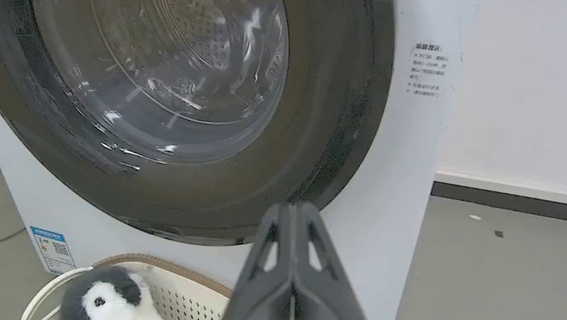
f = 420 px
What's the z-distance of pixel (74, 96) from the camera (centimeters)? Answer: 52.9cm
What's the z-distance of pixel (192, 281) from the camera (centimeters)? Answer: 59.8cm
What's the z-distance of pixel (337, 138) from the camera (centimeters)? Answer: 39.6cm
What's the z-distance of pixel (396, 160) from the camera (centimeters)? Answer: 43.5cm
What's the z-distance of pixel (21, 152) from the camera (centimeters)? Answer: 60.2cm
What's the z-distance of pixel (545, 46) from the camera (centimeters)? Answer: 79.1cm
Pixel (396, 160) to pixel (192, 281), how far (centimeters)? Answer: 34.4cm
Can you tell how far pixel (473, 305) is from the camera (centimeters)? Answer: 74.6cm
